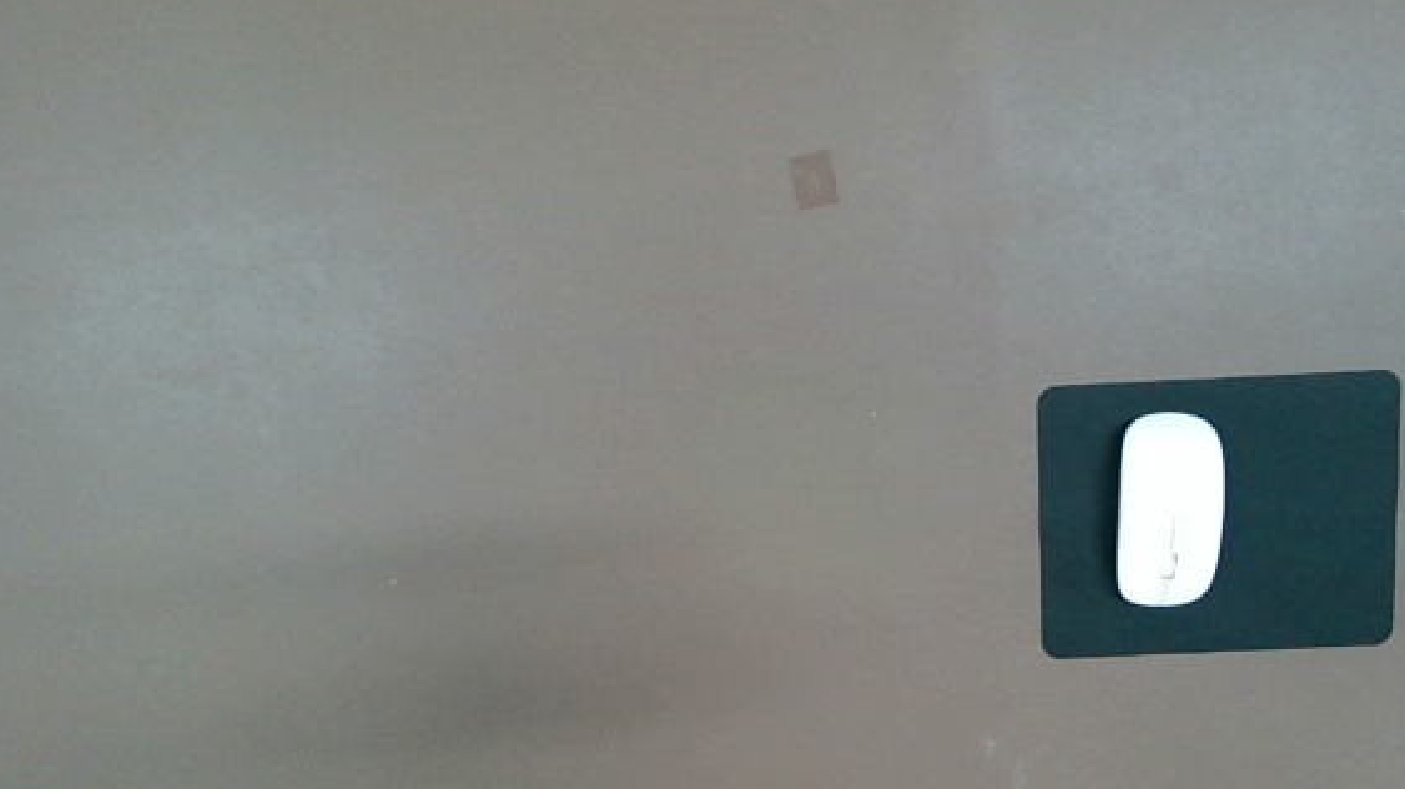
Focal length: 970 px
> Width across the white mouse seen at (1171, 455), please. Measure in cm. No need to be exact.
The white mouse seen at (1171, 455): about 6cm.
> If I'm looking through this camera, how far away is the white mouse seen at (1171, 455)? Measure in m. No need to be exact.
I'd say 0.54m.
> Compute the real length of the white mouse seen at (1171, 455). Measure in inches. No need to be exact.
Roughly 4in at its longest.
